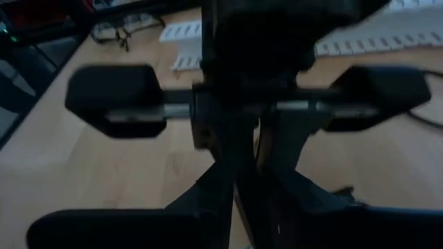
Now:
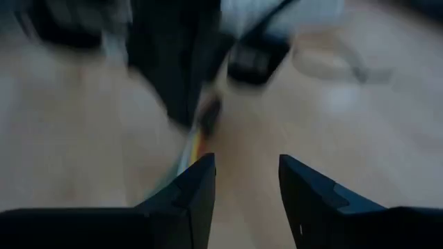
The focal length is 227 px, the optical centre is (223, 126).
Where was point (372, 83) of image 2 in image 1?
out of view
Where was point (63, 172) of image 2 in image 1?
[113, 193]
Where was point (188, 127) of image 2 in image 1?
moved
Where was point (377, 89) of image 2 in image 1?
out of view
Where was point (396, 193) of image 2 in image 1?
out of view
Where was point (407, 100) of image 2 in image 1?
out of view
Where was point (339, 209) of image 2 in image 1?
on the gripper
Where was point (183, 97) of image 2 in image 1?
moved
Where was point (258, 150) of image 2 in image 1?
hidden
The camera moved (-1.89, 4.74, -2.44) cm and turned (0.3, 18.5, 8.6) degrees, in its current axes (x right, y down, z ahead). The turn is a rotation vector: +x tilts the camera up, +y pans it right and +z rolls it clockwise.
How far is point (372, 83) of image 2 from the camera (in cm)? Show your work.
Same point in image 1: out of view, so can't triangulate
Estimated depth ~ 29.1 cm
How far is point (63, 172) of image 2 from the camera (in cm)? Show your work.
Same point in image 1: (113, 193)
Lens distortion: small
With the camera's turn undone = (113, 193) rotated by (-0.3, -18.5, -8.6) degrees = (17, 237)
Disparity in y = 237 - 172 = 65 px
Pixels from centre = 237 - 126 = 111 px
Depth = (focal length * move down - pixels from centre * move ahead) / disparity = (227 * 4.74 - 111 * (-2.44)) / 65 = (1075.98 - (-270.84)) / 65 = 1346.82 / 65 = 20.7 cm
